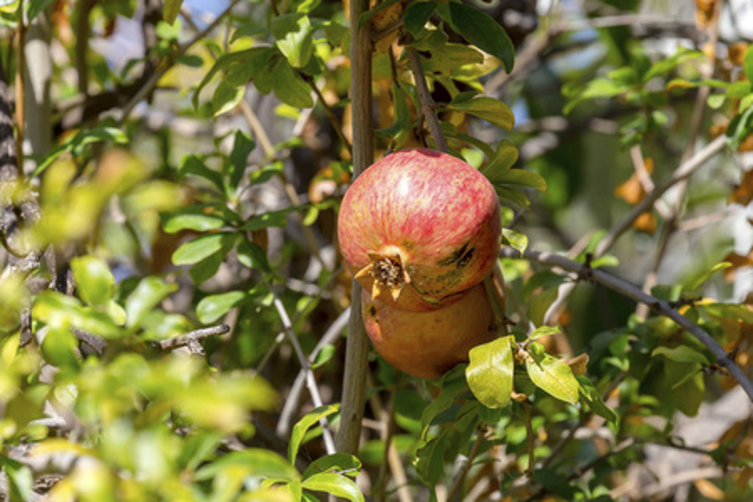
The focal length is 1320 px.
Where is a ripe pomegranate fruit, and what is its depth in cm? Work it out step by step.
Location: (420, 228)
Edges: (343, 255), (497, 203)
Span in the image = √((497 − 343)² + (255 − 203)²) = 163 px
Actual span ≈ 8.0 cm
Depth = focal length × actual span ÷ span in the image = 1320 × 8.0 ÷ 163 = 64.8 cm
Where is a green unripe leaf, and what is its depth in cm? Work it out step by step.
Location: (491, 372)
Edges: (489, 407), (494, 340)
Span in the image = √((494 − 489)² + (407 − 340)²) = 67 px
Actual span ≈ 3.3 cm
Depth = focal length × actual span ÷ span in the image = 1320 × 3.3 ÷ 67 = 65.0 cm
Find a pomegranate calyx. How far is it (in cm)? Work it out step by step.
Location: (385, 273)
Edges: (367, 251), (402, 290)
Span in the image = √((402 − 367)² + (290 − 251)²) = 52 px
Actual span ≈ 2.6 cm
Depth = focal length × actual span ÷ span in the image = 1320 × 2.6 ÷ 52 = 66.0 cm
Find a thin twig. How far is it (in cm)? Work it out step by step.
Location: (305, 368)
Edges: (268, 285), (333, 452)
Span in the image = √((333 − 268)² + (452 − 285)²) = 179 px
Actual span ≈ 11.2 cm
Depth = focal length × actual span ÷ span in the image = 1320 × 11.2 ÷ 179 = 82.6 cm
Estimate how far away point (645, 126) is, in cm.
111.8
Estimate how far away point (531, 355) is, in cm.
66.9
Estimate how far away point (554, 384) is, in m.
0.652
